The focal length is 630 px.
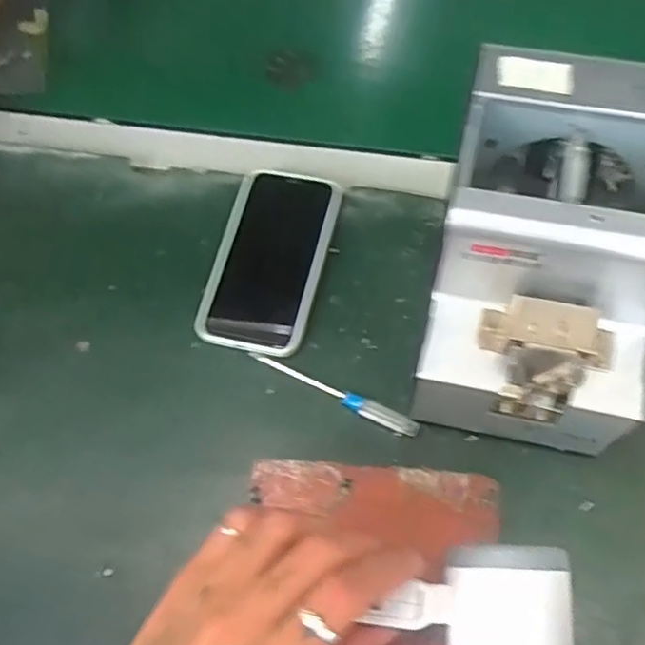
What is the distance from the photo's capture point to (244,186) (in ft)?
1.634

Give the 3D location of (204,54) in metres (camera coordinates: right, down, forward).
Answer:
(-0.175, -0.394, 1.000)

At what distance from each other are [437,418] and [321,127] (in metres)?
0.906

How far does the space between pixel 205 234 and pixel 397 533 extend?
10.94 inches

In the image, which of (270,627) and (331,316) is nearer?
(270,627)

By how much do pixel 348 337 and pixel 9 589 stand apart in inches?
13.39

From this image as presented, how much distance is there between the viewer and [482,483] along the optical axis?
358 mm

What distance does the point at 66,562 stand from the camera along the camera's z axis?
527 millimetres

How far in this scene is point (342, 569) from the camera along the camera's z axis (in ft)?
0.840

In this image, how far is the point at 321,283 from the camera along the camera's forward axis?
471 millimetres

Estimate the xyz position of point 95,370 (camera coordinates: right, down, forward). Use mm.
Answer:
(-168, 37, 473)

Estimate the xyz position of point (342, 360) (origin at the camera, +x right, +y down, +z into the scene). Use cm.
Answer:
(1.5, 2.7, 44.4)

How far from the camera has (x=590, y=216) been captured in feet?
1.027

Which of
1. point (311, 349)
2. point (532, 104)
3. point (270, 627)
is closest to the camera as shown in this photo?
point (270, 627)

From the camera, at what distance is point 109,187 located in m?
0.508

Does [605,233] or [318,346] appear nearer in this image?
[605,233]

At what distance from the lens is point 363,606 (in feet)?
0.831

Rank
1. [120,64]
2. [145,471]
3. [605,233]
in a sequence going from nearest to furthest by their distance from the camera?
[605,233], [145,471], [120,64]

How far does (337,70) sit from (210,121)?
262mm

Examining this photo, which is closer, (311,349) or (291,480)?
(291,480)

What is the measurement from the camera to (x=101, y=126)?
579 millimetres

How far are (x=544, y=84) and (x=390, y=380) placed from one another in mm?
200

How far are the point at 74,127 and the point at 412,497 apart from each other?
1.449 feet
